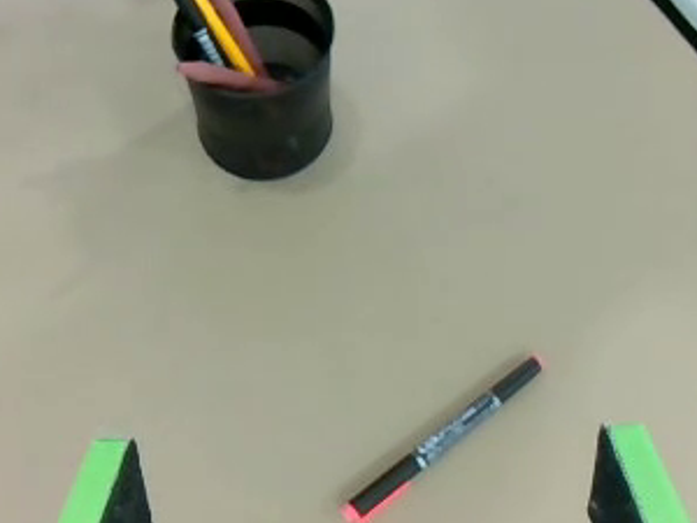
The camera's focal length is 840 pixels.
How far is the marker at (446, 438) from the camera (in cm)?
44.9
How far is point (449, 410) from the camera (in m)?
0.444
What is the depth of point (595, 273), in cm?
47.6
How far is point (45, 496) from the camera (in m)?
0.417
